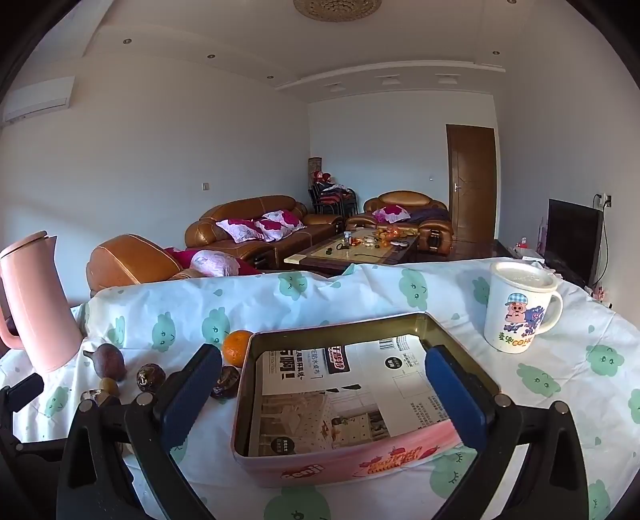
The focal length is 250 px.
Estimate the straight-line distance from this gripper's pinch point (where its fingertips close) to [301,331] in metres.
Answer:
0.13

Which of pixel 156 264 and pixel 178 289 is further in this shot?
pixel 156 264

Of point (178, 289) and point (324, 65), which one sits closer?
point (178, 289)

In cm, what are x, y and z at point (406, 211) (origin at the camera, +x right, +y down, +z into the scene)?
(125.7, -97.0, 346.3)

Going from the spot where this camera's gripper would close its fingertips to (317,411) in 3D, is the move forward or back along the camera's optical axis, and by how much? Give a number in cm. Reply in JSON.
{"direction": "forward", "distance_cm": 7.0}

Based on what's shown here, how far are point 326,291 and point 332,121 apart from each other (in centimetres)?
477.1

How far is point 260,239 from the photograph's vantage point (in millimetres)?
2428

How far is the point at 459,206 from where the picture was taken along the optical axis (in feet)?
12.10

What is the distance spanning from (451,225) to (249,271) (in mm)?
2834

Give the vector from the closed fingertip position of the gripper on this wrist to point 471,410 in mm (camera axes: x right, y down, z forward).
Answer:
(46, 6, -70)

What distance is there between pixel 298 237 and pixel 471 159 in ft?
10.72

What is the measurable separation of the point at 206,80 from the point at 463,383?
141.11 inches

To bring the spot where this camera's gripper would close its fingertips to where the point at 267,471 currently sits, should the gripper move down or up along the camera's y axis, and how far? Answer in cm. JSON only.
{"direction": "down", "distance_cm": 8.5}

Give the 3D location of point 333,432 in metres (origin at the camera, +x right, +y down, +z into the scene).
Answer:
(0.008, 0.131, 0.176)

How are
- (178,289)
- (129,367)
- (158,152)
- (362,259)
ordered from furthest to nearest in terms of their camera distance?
(158,152) → (362,259) → (178,289) → (129,367)

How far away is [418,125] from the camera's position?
347.6 cm

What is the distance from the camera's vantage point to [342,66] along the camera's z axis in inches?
106.35

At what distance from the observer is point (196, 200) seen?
2475 mm

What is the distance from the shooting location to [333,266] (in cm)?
160.5

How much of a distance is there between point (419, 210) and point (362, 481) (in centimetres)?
376.1

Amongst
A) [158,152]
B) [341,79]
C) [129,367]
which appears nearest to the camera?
[129,367]

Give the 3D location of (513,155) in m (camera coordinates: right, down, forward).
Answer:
(2.803, -1.771, 2.463)

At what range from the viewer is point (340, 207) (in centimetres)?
397.6

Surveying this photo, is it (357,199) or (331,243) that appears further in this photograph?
(357,199)

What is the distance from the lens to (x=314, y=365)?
0.26 m

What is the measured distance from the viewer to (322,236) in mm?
3180

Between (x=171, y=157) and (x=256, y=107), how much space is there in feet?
5.60
